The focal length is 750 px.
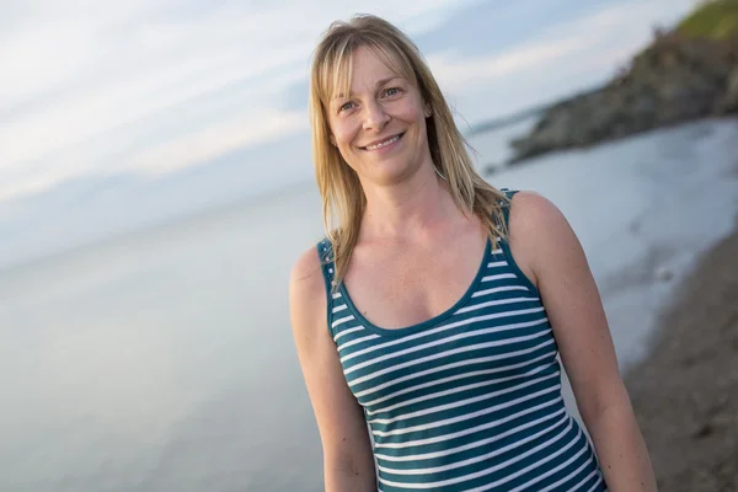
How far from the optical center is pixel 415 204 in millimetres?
2561

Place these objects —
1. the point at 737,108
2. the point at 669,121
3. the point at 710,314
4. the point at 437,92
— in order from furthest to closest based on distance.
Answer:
the point at 669,121, the point at 737,108, the point at 710,314, the point at 437,92

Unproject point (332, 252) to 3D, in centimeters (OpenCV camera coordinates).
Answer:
(-13, 2, 260)

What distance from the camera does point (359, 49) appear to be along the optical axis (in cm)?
244

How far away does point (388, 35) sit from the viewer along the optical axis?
8.14 feet

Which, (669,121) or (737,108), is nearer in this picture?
(737,108)

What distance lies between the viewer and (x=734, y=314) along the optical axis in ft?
23.7

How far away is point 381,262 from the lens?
2559 millimetres

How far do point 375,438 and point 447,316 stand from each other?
49 cm

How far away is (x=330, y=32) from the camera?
2.54m

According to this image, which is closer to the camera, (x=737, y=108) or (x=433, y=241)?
(x=433, y=241)

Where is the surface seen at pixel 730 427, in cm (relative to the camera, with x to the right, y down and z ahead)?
(243, 122, 507)

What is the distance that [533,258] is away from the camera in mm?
2279

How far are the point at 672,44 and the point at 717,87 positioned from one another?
234 inches

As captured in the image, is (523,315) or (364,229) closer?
(523,315)

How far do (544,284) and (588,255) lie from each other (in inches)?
449

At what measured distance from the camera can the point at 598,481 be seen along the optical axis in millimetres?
2350

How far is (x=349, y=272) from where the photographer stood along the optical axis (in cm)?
255

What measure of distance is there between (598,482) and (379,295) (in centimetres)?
90

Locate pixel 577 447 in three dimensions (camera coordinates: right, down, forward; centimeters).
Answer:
(64, 62, 232)

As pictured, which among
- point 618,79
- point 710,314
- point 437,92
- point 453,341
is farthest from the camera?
point 618,79

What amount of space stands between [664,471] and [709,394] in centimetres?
104

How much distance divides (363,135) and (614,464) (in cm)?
131
